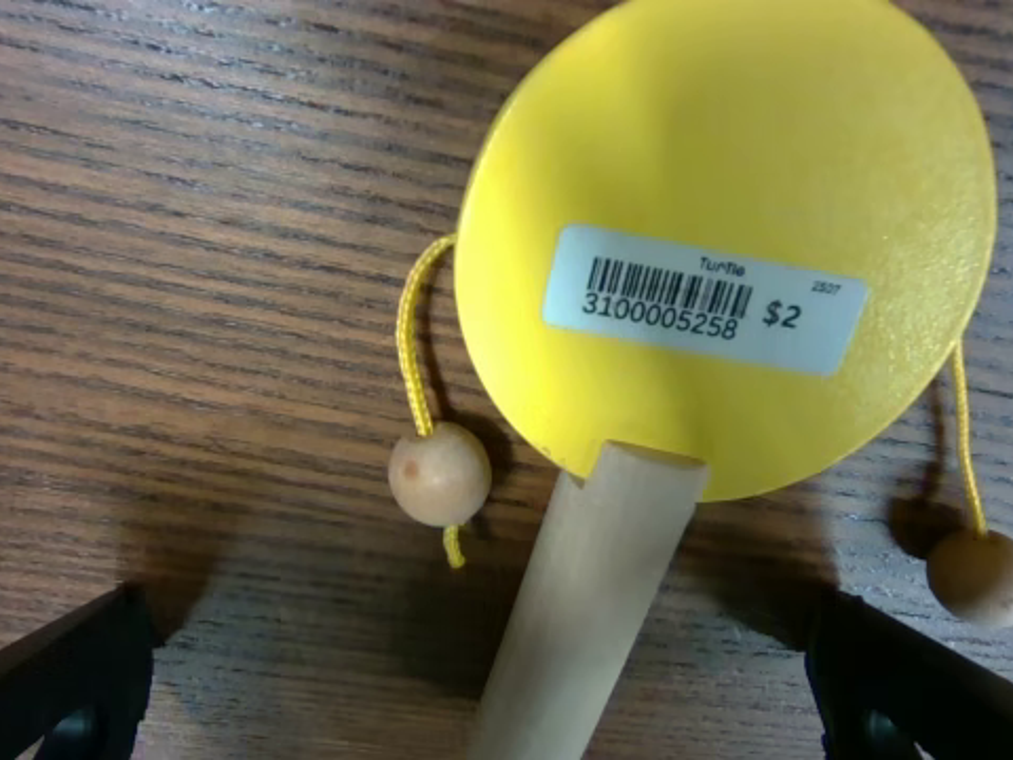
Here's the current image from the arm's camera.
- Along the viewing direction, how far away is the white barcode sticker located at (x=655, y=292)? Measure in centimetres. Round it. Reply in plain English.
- The camera is separated from the white barcode sticker located at (x=655, y=292) by 6 centimetres.
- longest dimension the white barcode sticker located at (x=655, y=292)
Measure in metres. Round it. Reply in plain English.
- In the real world, the longest dimension of the white barcode sticker located at (x=655, y=292) is about 0.03 metres.
